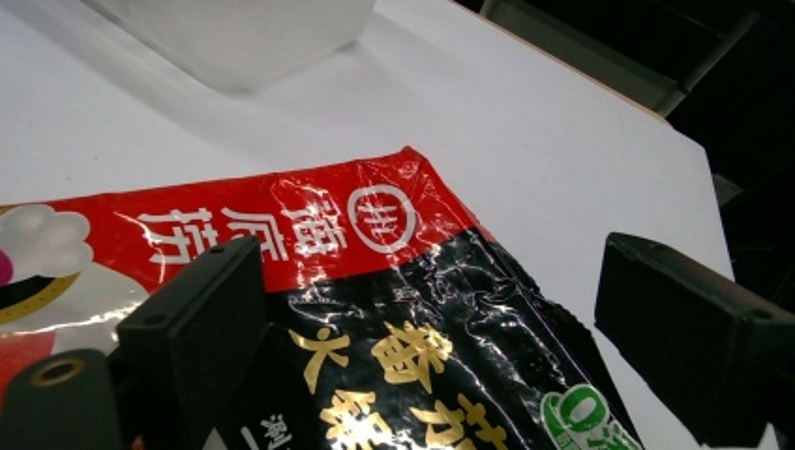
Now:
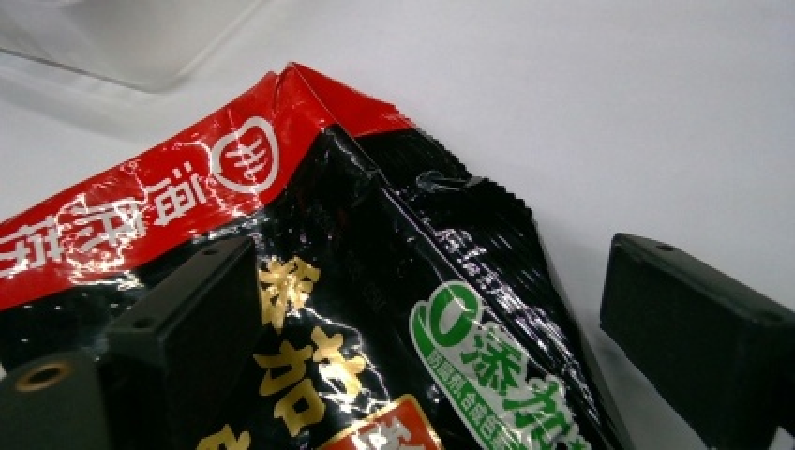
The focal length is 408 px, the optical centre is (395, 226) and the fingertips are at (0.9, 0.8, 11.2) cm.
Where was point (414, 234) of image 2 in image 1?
[550, 341]
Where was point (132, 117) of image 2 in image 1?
[187, 103]
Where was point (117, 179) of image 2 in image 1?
[255, 191]
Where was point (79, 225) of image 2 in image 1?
[232, 230]
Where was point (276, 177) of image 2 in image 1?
[405, 246]
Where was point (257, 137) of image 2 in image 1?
[391, 204]
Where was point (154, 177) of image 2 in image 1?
[292, 203]
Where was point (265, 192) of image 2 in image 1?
[391, 255]
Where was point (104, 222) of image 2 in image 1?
[251, 233]
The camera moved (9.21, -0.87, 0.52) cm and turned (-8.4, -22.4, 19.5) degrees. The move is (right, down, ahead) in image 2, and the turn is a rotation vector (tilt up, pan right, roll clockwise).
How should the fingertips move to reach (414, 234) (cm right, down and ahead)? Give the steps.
Same point in image 1: (550, 341)
Lens distortion: small
With the camera's turn undone = (550, 341) rotated by (8.4, 22.4, -19.5) degrees = (799, 198)
Shift in x = 799 − 414 = 385 px
Pixels from centre = 799 − 395 = 404 px
Depth = (focal length × move right − pixels from centre × move ahead) ÷ shift = (408 × 9.21 − 404 × 0.52) ÷ 385 = (3757.68 − 210.08) ÷ 385 = 3547.6 ÷ 385 = 9.2 cm
Right of the camera = (x − centre x) × depth ÷ focal length = (414 − 395) × 9.2 ÷ 408 = 0.4 cm
Down from the camera = (y − centre y) × depth ÷ focal length = (234 − 226) × 9.2 ÷ 408 = 0.2 cm
From the fingertips = (right, down, depth) − fingertips = (0.4, 0.2, 9.2) − (0.9, 0.8, 11.2) = (-0.5, -0.6, -2.0) cm
If I closed now, would that point be between the fingertips? maybe
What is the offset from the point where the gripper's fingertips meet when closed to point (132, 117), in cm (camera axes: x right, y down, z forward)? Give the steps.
Same point in image 1: (187, 103)
Lens distortion: small
With the camera's turn undone = (187, 103) rotated by (8.4, 22.4, -19.5) degrees = (320, 101)
Shift in x = 320 − 132 = 188 px
Pixels from centre = 320 − 395 = -75 px
Depth = (focal length × move right − pixels from centre × move ahead) ÷ shift = (408 × 9.21 − (-75) × 0.52) ÷ 188 = (3757.68 − (-39)) ÷ 188 = 3796.68 ÷ 188 = 20.2 cm
Right of the camera ≈ -13.2 cm
Down from the camera ≈ -5.5 cm
From the fingertips = (right, down, depth) − fingertips = (-13.2, -5.5, 20.2) − (0.9, 0.8, 11.2) = (-14.1, -6.3, 9.0) cm
If I closed now, would that point be between the fingertips? no
